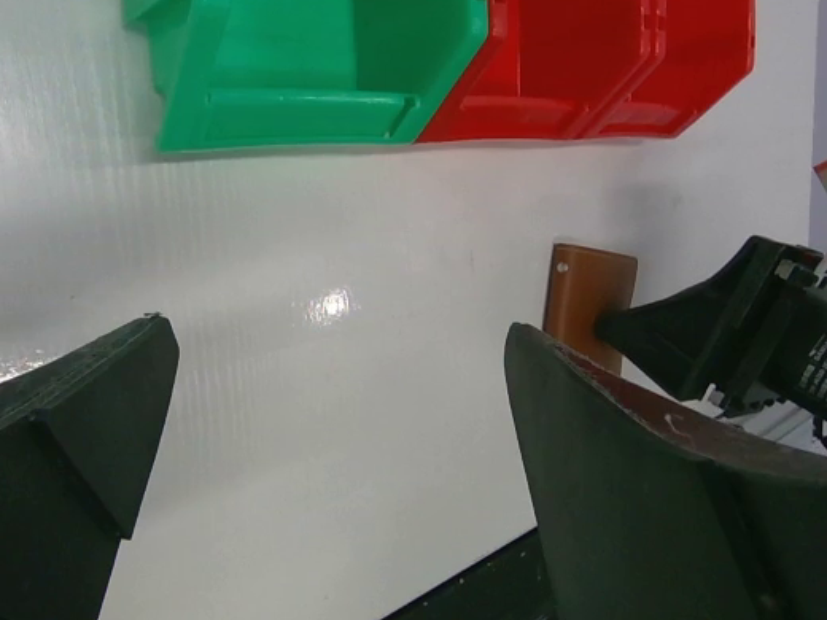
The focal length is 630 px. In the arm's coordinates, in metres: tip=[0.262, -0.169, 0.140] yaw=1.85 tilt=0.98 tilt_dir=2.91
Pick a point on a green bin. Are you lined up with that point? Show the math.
Green bin: at (320, 65)
Spot straight below the gripper: (158, 273)
Offset right in the image ≈ 0.074 m
Offset up in the image ≈ 0.092 m
Image right, in the arm's axes = (cos(yaw), sin(yaw)) = (cos(1.85), sin(1.85)) = (-0.276, 0.961)
Image up, in the arm's axes = (-sin(yaw), cos(yaw)) = (-0.961, -0.276)
Move = offset right × image right + offset up × image up = 0.074 × (-0.276, 0.961) + 0.092 × (-0.961, -0.276) = (-0.109, 0.046) m
Goal = tip + move = (0.262, -0.169) + (-0.109, 0.046) = (0.153, -0.123) m
Length of the move = √((-0.109)² + 0.046²) = 0.118 m
Lined up (within 0.02 m)? 0.118 ≥ 0.02, so no
